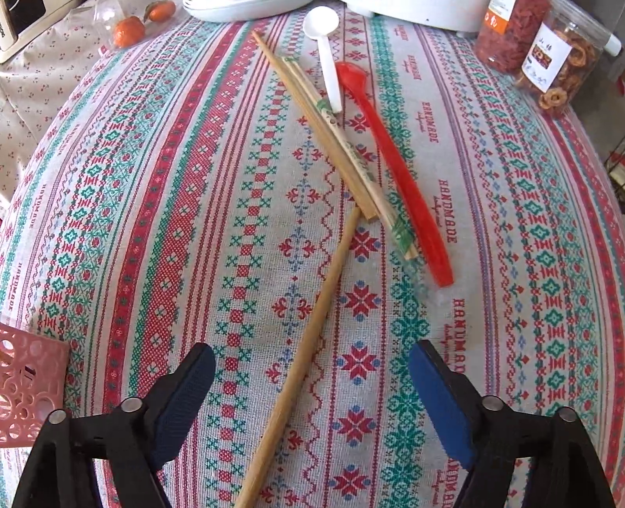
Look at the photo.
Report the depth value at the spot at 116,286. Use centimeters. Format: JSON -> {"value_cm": 13.6}
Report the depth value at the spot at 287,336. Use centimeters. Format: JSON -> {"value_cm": 12.7}
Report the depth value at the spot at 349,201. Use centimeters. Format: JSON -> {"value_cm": 15.0}
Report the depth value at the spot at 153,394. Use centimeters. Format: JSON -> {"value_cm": 7.7}
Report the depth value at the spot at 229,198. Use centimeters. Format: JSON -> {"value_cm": 15.2}
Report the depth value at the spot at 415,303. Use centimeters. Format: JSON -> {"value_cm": 12.9}
